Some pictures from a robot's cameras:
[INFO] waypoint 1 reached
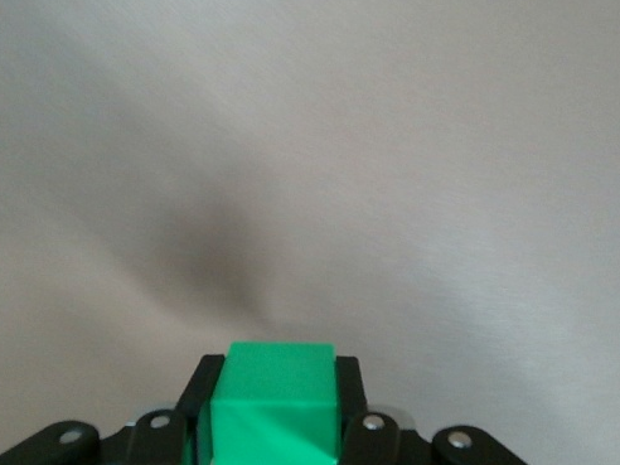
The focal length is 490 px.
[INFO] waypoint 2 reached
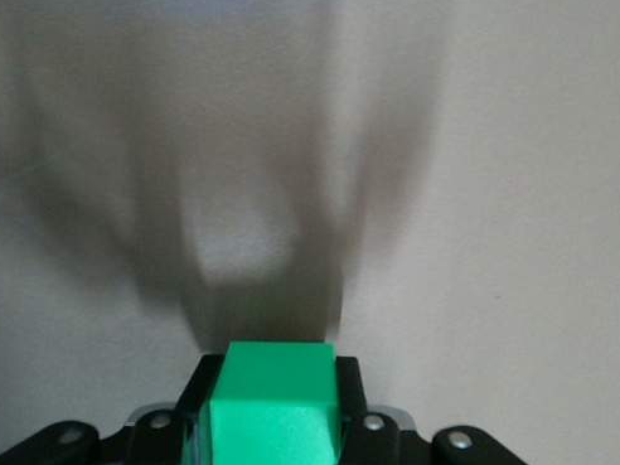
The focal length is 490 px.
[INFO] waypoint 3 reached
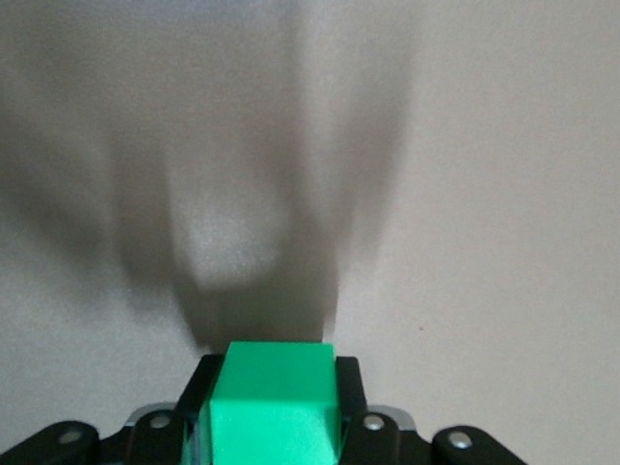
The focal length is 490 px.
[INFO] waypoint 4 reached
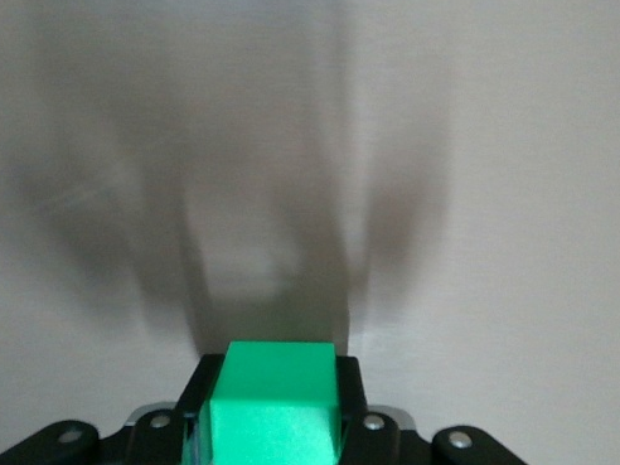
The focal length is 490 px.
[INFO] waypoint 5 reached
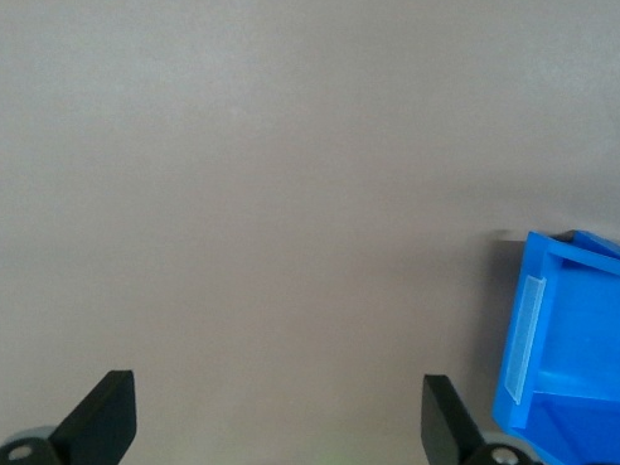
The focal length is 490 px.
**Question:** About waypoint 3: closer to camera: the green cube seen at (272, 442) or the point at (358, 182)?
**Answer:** The green cube seen at (272, 442)

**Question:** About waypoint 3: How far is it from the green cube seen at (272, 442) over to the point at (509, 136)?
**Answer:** About 0.119 metres

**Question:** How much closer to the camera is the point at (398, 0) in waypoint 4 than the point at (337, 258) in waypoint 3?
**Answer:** 0.032 metres

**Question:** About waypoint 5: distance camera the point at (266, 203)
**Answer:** About 0.606 metres

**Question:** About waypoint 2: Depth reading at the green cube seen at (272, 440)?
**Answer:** About 0.133 metres

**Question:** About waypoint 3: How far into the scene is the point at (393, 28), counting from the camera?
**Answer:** About 0.138 metres

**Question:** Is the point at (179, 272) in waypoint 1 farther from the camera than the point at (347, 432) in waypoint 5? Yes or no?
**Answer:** No

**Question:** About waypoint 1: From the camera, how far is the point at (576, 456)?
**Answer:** About 0.225 metres

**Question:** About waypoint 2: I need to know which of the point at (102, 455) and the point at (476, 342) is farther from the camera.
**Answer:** The point at (476, 342)

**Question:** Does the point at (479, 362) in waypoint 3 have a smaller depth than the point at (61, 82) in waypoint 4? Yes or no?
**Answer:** No

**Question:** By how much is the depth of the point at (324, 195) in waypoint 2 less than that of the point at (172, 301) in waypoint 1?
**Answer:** 0.055 metres

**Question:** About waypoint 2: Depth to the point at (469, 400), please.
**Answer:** About 0.196 metres

